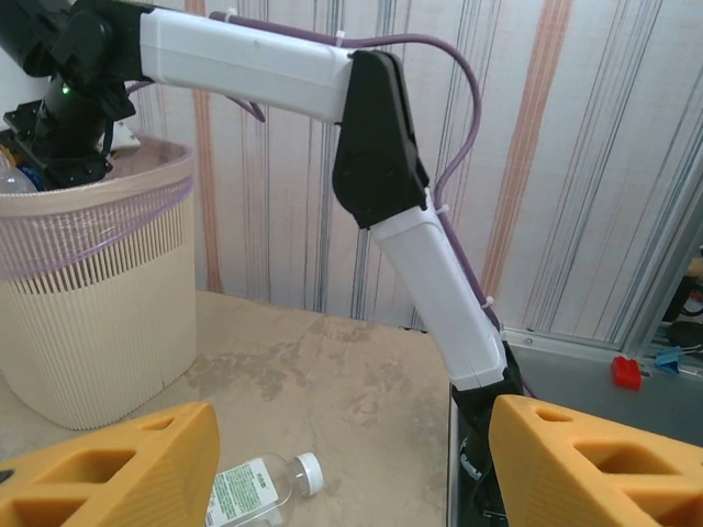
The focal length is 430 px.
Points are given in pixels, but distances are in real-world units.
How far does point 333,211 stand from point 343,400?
324 mm

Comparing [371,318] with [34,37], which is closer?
[34,37]

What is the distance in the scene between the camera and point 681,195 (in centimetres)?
61.5

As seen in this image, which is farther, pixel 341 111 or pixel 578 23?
pixel 578 23

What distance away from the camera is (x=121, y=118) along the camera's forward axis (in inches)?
14.85

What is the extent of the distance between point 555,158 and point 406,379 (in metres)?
0.394

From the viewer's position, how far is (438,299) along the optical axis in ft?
1.282

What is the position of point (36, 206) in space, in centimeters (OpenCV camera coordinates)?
(-26.6, -4.6, 36.3)

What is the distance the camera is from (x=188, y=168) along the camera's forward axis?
487 mm

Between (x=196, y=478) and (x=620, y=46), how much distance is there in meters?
0.694

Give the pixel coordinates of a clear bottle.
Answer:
(258, 489)

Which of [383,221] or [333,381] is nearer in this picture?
[383,221]

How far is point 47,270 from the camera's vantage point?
0.396 m

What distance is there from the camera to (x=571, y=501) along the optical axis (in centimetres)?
6.1

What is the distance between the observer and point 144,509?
0.207 feet

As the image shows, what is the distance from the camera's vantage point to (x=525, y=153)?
0.639 m

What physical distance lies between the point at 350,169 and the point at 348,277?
47.5 cm

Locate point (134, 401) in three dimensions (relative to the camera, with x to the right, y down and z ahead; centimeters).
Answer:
(-26.7, 17.7, 53.4)
